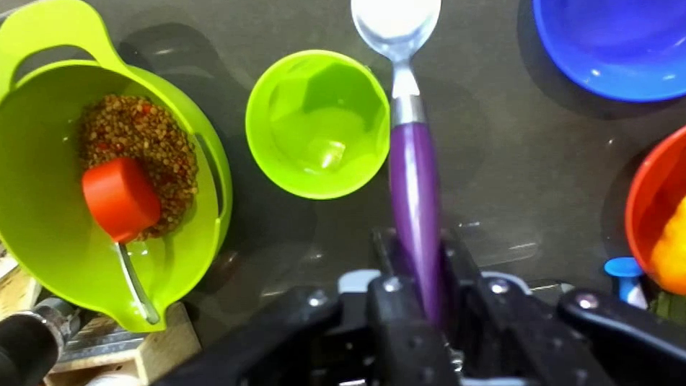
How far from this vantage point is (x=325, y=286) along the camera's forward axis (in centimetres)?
45.9

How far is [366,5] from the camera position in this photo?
202mm

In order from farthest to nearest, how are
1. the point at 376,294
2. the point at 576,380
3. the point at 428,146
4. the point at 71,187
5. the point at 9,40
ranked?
the point at 71,187
the point at 9,40
the point at 428,146
the point at 376,294
the point at 576,380

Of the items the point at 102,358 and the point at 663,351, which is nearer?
the point at 663,351

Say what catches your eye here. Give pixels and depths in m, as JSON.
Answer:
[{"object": "spoon", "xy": [415, 181], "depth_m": 0.168}]

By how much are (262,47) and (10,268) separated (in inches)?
12.58

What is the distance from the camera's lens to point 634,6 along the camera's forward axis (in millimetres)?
365

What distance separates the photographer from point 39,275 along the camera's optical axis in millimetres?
395

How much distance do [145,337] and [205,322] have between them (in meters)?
0.074

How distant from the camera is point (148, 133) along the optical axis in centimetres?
42.6

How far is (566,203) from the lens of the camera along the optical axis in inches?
16.12

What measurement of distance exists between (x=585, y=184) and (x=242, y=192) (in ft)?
0.883

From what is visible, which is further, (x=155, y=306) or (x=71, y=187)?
(x=71, y=187)

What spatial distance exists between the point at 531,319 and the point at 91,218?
0.425 m

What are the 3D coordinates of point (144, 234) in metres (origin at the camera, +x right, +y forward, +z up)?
(-0.171, 0.449, -0.036)

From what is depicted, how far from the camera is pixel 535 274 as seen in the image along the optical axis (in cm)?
43.0

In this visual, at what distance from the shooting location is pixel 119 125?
42.5 cm

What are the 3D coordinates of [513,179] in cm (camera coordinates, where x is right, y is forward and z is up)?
(13.0, 40.9, 1.0)
